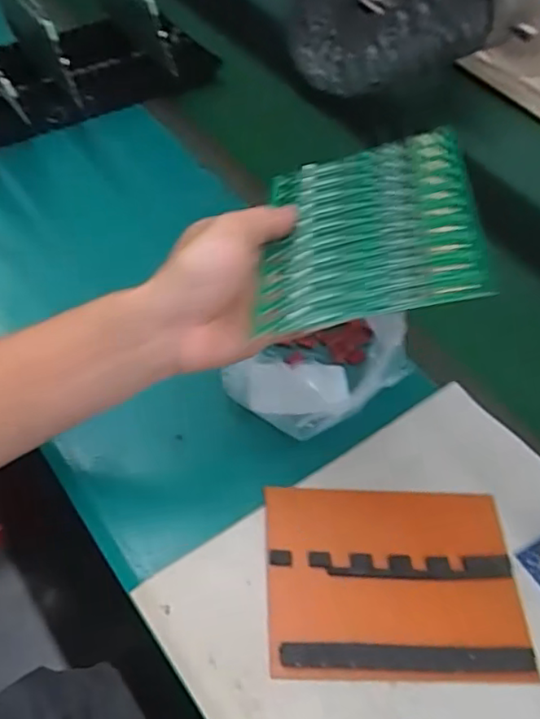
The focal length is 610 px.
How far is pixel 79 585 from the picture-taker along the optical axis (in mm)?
1122

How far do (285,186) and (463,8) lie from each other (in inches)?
15.87

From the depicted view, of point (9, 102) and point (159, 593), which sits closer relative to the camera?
point (159, 593)

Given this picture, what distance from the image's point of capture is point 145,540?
16.24 inches

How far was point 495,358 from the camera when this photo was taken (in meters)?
0.532

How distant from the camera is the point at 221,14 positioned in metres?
0.973

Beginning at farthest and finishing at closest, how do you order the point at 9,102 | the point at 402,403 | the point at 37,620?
the point at 37,620
the point at 9,102
the point at 402,403

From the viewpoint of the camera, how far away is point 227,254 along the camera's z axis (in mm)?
334

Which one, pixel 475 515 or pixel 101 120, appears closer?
pixel 475 515

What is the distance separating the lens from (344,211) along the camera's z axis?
387mm

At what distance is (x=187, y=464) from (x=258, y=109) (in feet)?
1.650

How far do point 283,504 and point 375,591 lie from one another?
86mm

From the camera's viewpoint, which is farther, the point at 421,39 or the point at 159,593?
the point at 421,39

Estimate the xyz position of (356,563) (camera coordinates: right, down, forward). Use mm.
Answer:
(59, 142, 411)

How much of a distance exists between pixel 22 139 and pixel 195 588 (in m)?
0.538

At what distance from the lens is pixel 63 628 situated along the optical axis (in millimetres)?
1092

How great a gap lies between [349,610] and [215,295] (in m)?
0.223

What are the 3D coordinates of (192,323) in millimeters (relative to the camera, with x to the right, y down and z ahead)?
(-44, -20, 341)

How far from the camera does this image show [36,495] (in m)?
1.132

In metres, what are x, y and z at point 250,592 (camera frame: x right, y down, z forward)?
(-0.013, 0.156, 0.391)

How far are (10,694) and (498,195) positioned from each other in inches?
27.43

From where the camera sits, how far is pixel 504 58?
32.86 inches

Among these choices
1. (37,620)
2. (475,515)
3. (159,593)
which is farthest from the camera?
(37,620)
